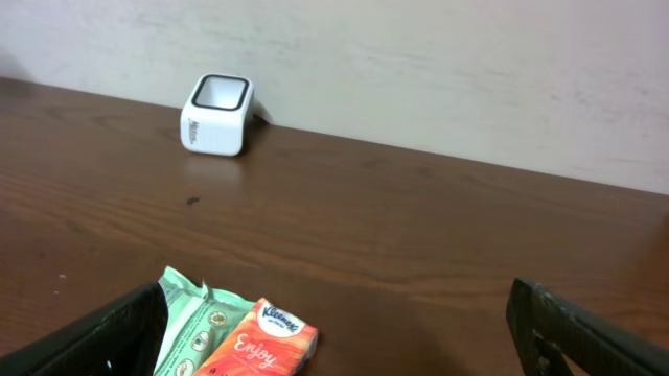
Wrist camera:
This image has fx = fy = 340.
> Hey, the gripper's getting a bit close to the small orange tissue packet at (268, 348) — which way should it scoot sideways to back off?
right
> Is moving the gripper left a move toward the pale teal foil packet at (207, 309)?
Yes.
